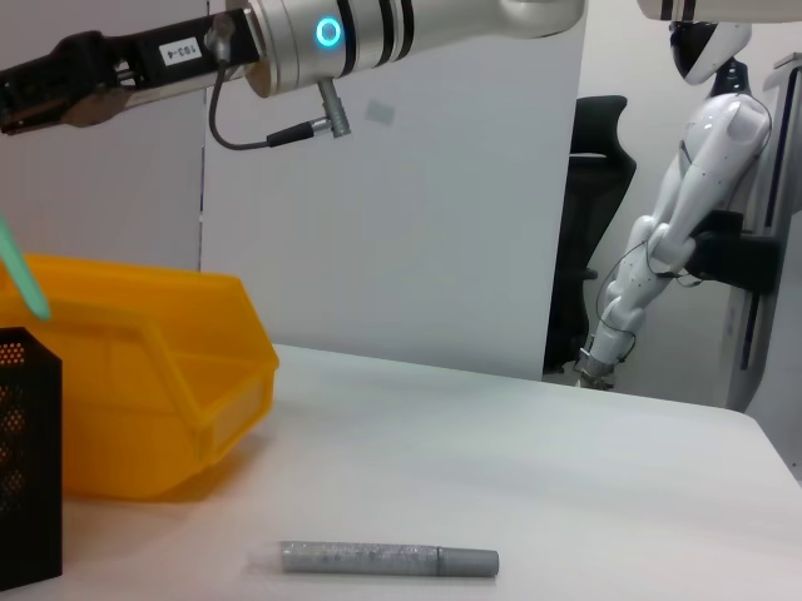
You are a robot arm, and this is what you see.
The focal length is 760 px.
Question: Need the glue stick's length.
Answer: 13.0 cm

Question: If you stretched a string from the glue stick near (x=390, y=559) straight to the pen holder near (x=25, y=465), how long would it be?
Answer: 18.1 cm

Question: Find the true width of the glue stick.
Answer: 1.5 cm

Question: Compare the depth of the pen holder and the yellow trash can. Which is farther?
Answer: the yellow trash can

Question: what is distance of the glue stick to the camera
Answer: 39.5 cm

